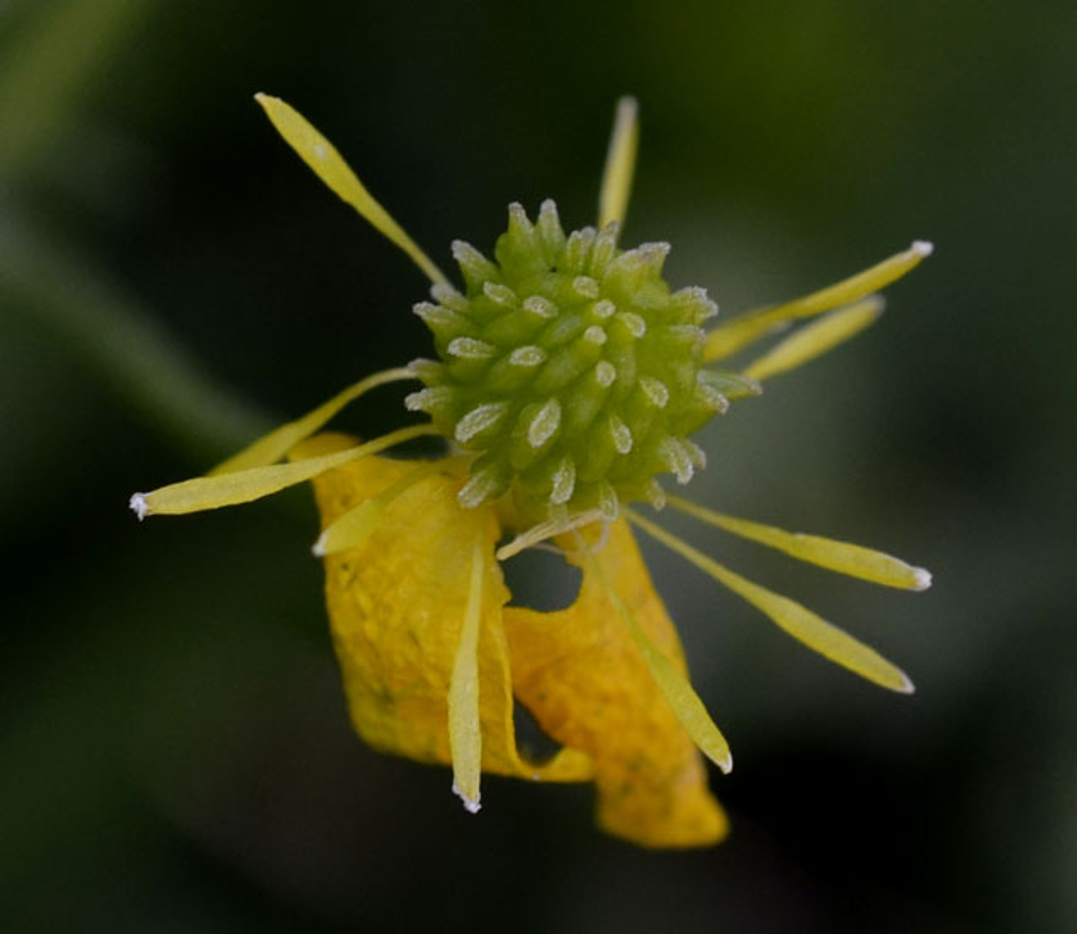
(1) Grasp planning: width of the buttercup flower at x=566, y=483 (inches)? Return JSON.
Solution: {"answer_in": 0.5}
(2) Compute the depth of the yellow petal at x=418, y=615 in camera coordinates. Use inches. Return JSON.
Solution: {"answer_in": 1.5}
